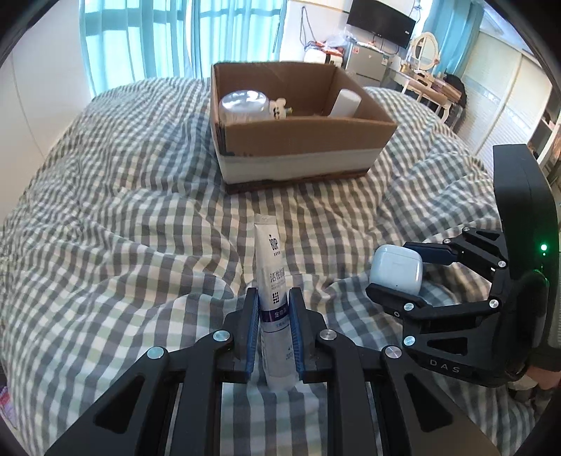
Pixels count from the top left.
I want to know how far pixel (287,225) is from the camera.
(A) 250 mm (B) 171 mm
(A)
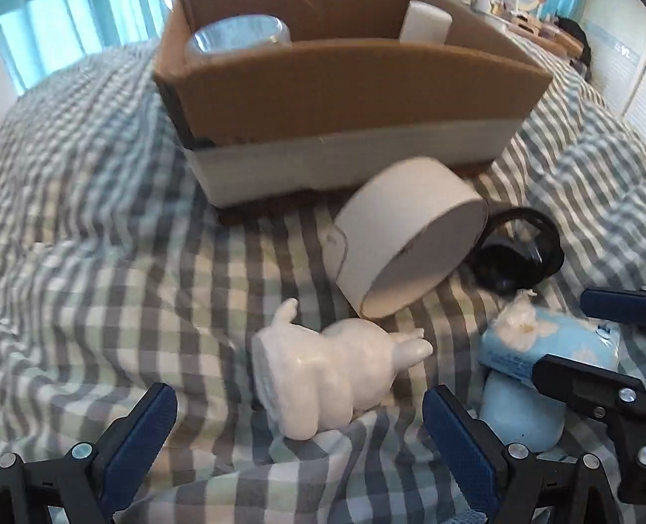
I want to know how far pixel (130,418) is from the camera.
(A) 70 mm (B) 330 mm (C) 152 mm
(A)
